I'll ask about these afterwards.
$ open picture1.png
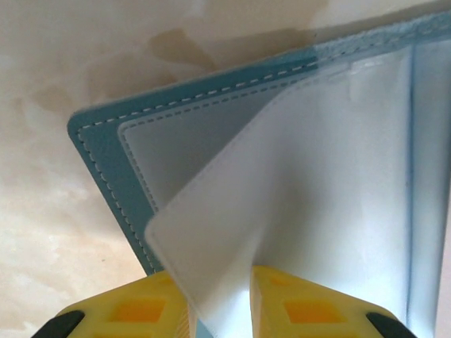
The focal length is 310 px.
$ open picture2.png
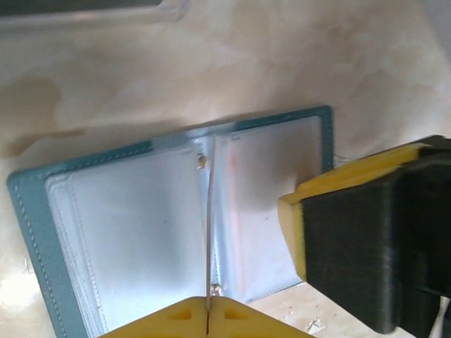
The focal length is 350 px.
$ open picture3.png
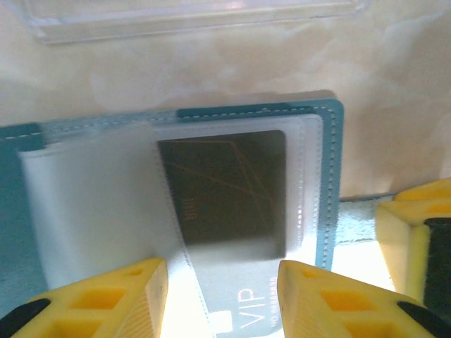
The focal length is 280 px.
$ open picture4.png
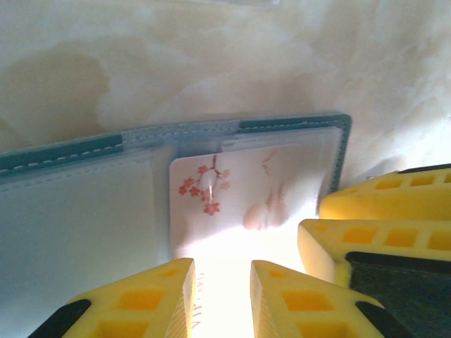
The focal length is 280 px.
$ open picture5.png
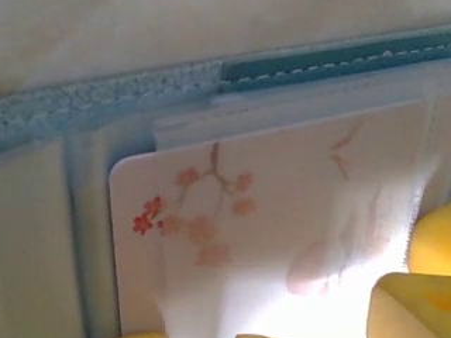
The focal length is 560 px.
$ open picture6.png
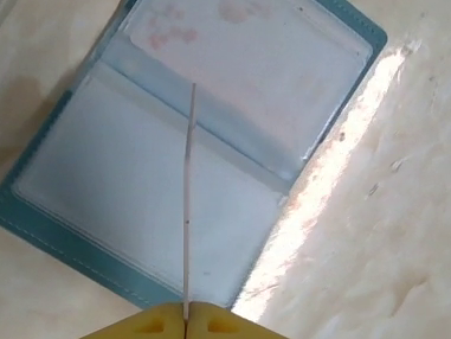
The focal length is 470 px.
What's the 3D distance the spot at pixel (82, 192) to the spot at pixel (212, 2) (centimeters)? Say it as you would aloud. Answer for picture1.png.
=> seven centimetres
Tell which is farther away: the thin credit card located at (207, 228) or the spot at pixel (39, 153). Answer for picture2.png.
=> the thin credit card located at (207, 228)
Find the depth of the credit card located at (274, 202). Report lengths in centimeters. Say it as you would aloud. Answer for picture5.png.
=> nine centimetres
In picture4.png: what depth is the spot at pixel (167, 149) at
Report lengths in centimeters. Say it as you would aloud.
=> nine centimetres
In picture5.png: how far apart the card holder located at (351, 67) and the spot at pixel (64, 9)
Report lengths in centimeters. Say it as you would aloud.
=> five centimetres
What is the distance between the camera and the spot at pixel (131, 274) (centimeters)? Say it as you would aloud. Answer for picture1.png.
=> eleven centimetres
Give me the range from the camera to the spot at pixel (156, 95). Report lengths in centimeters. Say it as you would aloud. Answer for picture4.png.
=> nine centimetres
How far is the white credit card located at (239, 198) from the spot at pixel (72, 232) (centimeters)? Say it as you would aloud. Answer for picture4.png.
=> six centimetres
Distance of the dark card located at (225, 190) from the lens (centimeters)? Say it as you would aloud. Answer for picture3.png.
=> ten centimetres
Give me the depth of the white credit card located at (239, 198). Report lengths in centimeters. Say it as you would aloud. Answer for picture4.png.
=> eleven centimetres
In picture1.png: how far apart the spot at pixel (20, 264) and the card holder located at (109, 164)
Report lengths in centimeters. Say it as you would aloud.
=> seven centimetres
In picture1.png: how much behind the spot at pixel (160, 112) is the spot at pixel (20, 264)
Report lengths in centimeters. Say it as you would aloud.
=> four centimetres
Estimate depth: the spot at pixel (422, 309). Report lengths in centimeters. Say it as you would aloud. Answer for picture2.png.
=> twelve centimetres
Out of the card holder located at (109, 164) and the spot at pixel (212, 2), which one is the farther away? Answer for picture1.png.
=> the card holder located at (109, 164)
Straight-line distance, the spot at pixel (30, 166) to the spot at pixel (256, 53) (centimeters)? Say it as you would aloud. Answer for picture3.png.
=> eight centimetres
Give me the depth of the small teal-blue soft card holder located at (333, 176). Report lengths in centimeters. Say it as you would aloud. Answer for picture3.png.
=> eleven centimetres
